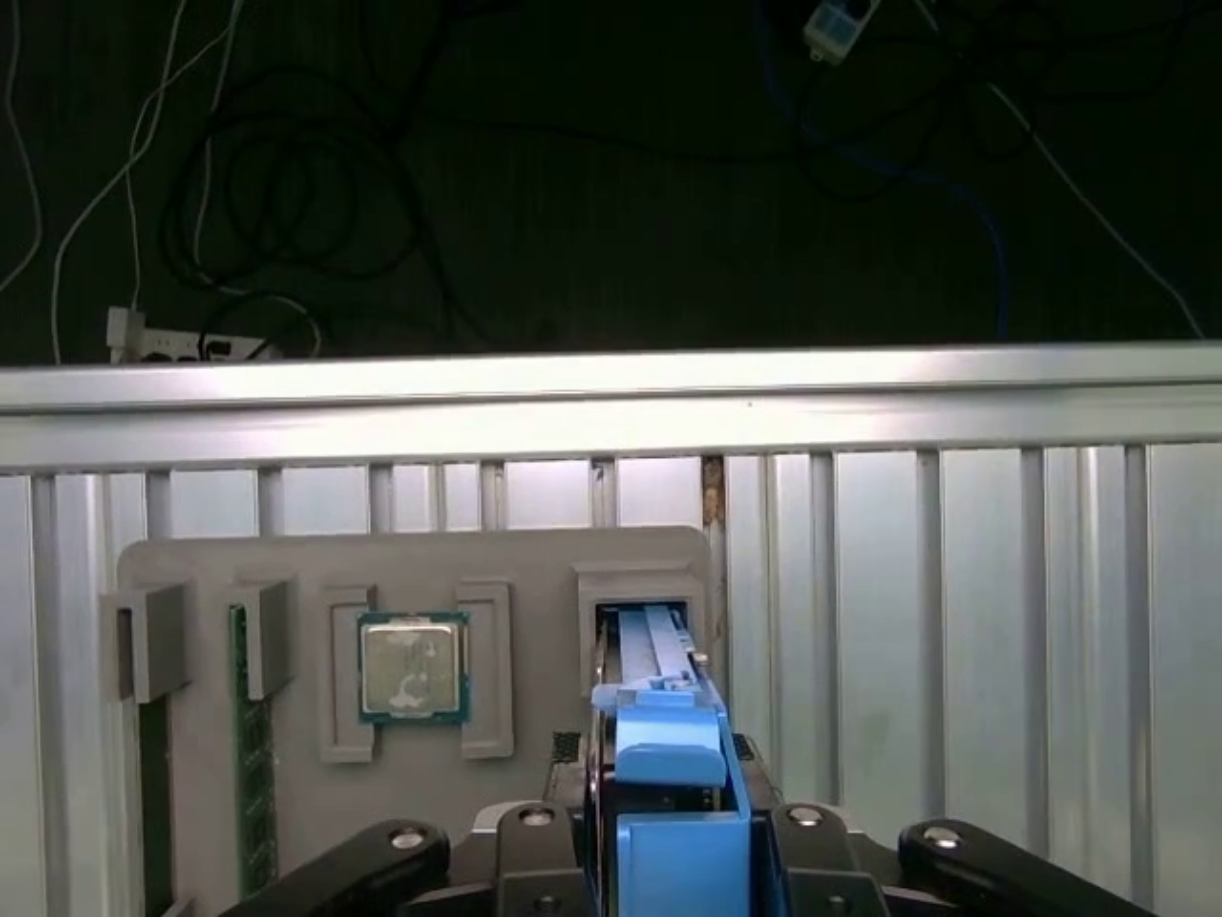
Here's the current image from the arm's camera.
Query: For the log: distance between the processor seen at (411, 667) and the ribbed metal table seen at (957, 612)?
a. 5 in b. 8 in
Result: b
Query: For the log: distance between the grey fixture tray seen at (535, 572) and the disk seen at (663, 736)?
a. 6 in b. 3 in c. 1 in d. 2 in
Result: a
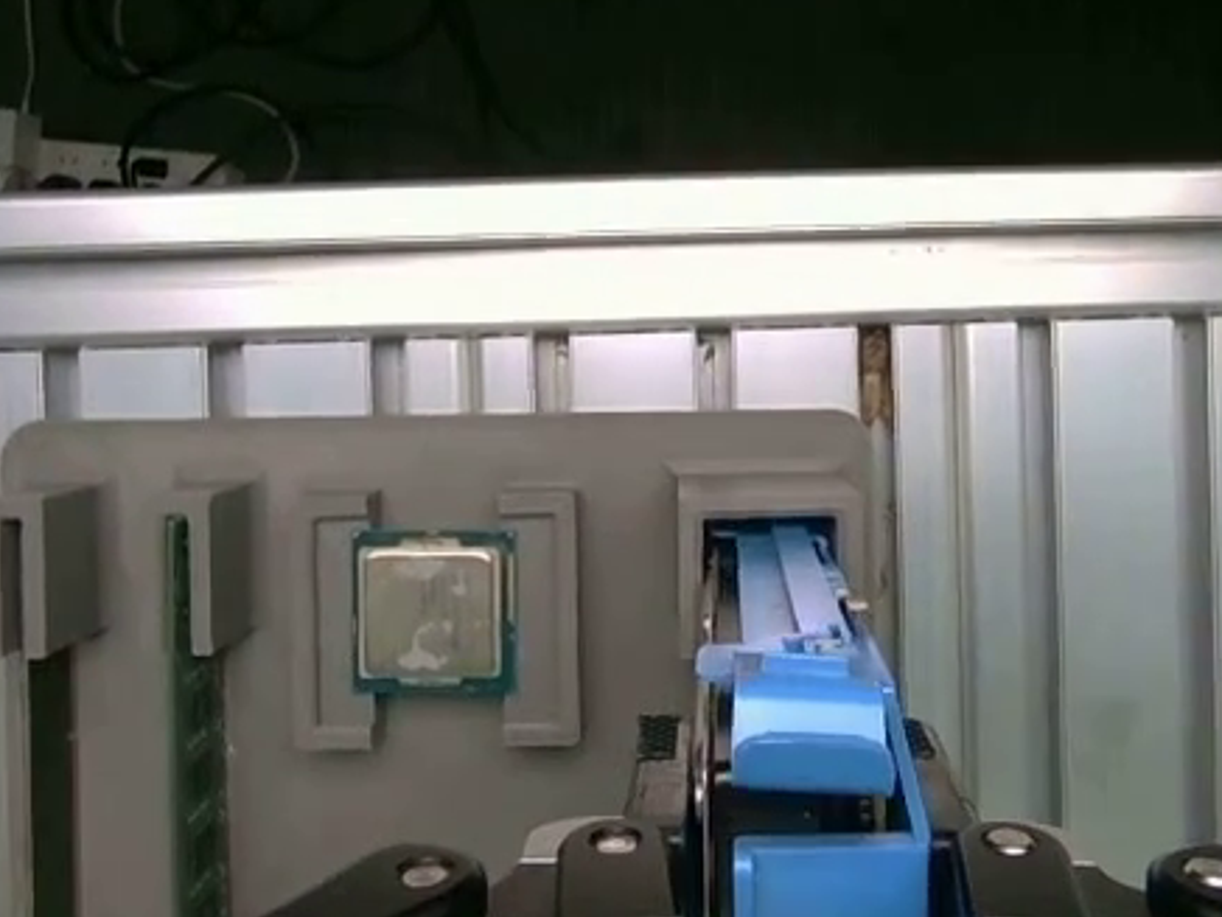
Query: For the log: distance between the disk seen at (802, 727) and the processor chip seen at (433, 612)?
a. 3 in b. 2 in c. 6 in d. 10 in
Result: c
